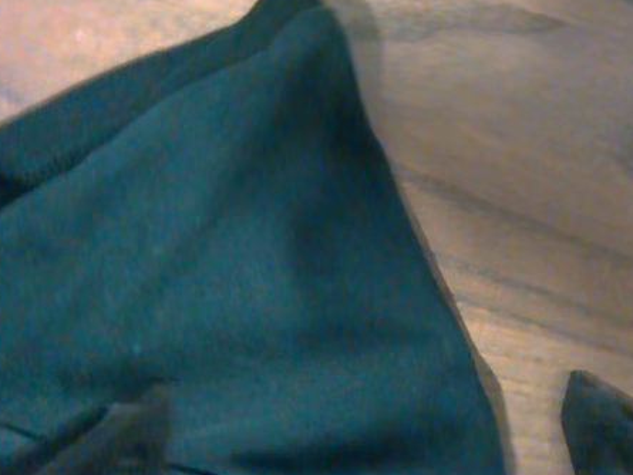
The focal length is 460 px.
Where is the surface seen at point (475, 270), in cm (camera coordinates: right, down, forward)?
(5.1, 1.1, 14.2)

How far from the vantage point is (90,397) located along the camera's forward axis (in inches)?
6.02

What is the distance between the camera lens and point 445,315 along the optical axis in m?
0.143

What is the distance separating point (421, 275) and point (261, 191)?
2.21 inches

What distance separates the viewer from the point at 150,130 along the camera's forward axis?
0.142 metres

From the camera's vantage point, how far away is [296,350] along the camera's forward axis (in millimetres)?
148

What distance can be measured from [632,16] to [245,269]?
14.3cm

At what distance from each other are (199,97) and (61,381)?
0.099 m

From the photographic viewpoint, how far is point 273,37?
139 millimetres

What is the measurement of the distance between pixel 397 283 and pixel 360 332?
19 millimetres

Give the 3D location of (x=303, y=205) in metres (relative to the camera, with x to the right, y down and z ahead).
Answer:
(-0.004, -0.010, 0.143)

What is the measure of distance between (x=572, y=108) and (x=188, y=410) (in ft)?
0.506

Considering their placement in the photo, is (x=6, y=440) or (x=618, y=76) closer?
(x=618, y=76)

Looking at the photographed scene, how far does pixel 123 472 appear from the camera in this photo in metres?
0.077

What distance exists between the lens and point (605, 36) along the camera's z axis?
0.439ft

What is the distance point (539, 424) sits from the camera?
14.4 centimetres

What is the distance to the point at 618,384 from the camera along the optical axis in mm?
142

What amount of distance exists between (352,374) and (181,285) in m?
0.061

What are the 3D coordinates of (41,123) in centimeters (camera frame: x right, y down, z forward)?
(-8.2, -3.5, 14.7)
